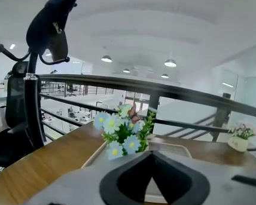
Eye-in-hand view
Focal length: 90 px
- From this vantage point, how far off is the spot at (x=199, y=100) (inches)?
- Around 17.3 inches.
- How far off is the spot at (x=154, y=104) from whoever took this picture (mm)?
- Around 534 millimetres.
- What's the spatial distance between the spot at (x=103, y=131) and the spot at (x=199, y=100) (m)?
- Around 0.583 metres.
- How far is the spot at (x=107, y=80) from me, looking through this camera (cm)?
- Around 60.0 centimetres.
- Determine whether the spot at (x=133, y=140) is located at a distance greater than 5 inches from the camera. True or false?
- True.
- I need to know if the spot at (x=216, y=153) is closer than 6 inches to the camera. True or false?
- False.
